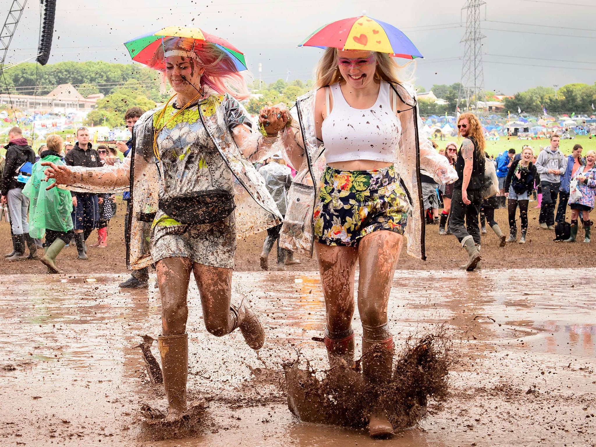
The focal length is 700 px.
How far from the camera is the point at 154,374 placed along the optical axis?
4.55 m

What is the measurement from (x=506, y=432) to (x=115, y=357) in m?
2.97

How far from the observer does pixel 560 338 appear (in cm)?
585

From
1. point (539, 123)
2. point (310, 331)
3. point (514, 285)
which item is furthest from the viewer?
point (539, 123)

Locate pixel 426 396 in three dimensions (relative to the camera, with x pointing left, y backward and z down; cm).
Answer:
(-72, -390, 96)

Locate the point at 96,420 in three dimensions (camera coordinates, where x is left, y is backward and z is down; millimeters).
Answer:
(1130, -3924, 1104)

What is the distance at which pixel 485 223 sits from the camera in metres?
15.8

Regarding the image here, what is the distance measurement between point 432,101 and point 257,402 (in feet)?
133

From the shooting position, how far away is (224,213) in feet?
13.0

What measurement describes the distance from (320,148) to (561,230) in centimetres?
1090

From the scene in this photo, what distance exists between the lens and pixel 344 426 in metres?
3.85

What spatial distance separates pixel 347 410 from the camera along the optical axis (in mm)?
3830

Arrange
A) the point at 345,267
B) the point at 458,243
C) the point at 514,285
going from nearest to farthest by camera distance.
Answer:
1. the point at 345,267
2. the point at 514,285
3. the point at 458,243

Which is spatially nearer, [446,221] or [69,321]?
[69,321]

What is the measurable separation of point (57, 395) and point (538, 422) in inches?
113

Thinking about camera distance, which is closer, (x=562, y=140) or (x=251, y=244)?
(x=251, y=244)

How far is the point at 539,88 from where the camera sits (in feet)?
138

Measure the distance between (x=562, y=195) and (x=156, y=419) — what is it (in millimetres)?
13181

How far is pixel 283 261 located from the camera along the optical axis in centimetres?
1106

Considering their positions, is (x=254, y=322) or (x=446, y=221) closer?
(x=254, y=322)

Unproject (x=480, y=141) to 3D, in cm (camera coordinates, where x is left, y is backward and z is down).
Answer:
(-270, -1037, -121)

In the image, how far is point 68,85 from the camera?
1289cm

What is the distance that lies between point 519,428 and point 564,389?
0.84 metres
